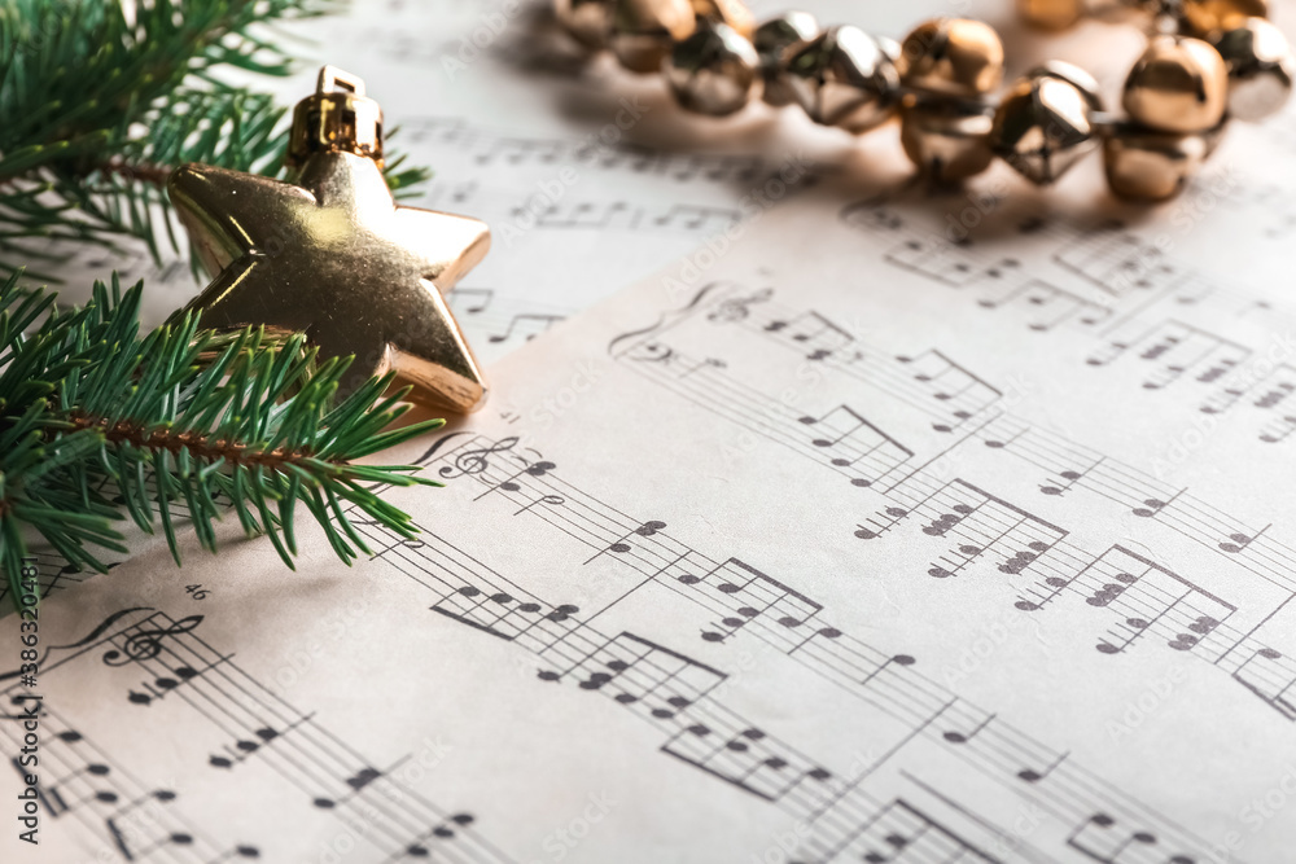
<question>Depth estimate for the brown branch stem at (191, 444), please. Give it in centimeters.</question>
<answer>around 28.3 cm</answer>
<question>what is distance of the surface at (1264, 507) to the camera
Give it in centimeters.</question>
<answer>around 32.6 cm</answer>
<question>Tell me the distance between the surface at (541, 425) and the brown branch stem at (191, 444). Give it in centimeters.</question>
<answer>around 7.4 cm</answer>
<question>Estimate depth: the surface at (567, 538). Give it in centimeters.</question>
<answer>around 31.3 cm</answer>
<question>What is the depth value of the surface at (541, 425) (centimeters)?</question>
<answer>around 33.8 cm</answer>
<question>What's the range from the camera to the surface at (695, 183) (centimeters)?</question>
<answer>around 41.5 cm</answer>
